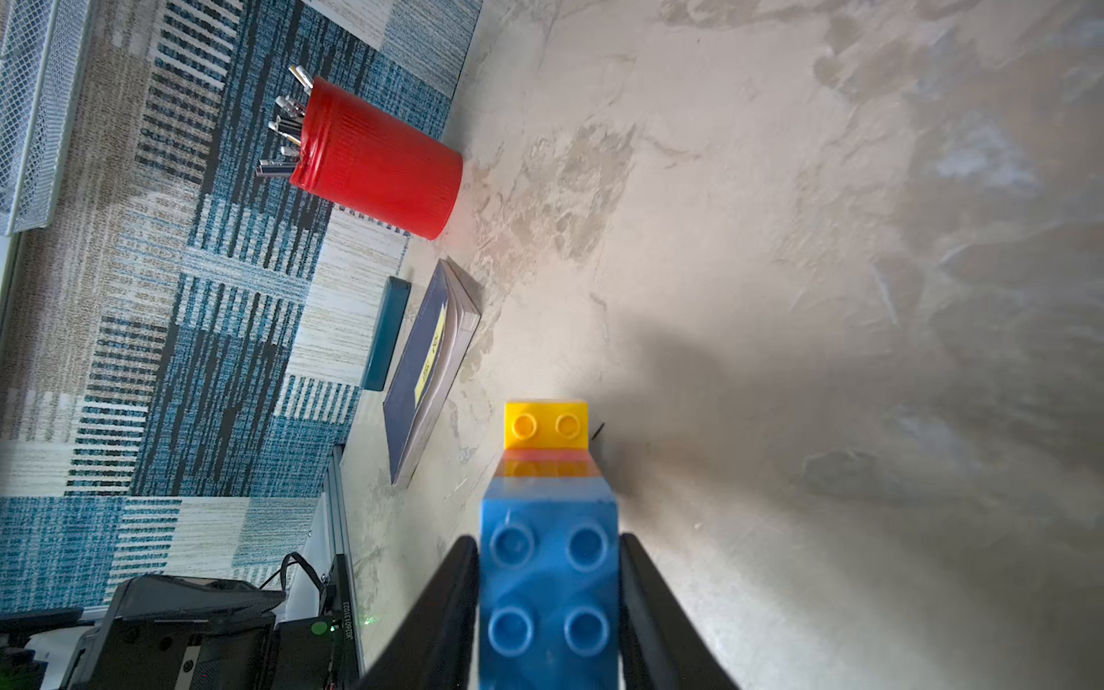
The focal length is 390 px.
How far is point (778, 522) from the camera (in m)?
0.127
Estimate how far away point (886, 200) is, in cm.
12.3
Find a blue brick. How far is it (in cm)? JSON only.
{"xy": [549, 521], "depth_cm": 8.3}
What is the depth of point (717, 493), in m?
0.145
